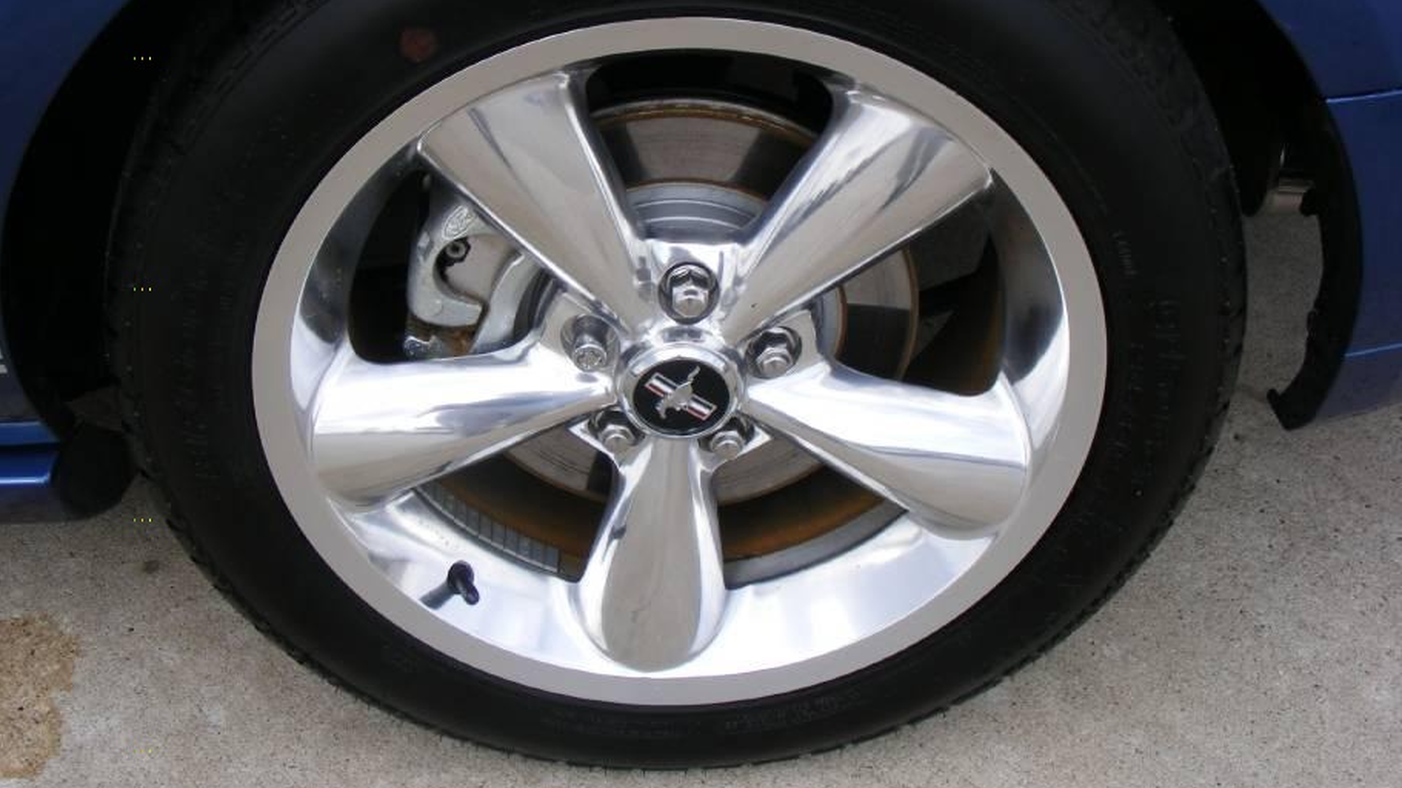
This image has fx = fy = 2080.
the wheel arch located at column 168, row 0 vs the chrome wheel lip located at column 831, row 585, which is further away The chrome wheel lip is deeper.
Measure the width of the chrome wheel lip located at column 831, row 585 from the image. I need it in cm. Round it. Maybe 52cm.
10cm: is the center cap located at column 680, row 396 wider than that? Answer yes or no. no
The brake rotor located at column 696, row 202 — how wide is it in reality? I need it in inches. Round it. It's about 11in across.
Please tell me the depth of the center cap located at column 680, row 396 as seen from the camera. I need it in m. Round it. It's 1.26m away.
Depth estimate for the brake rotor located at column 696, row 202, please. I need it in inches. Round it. Close to 51in.
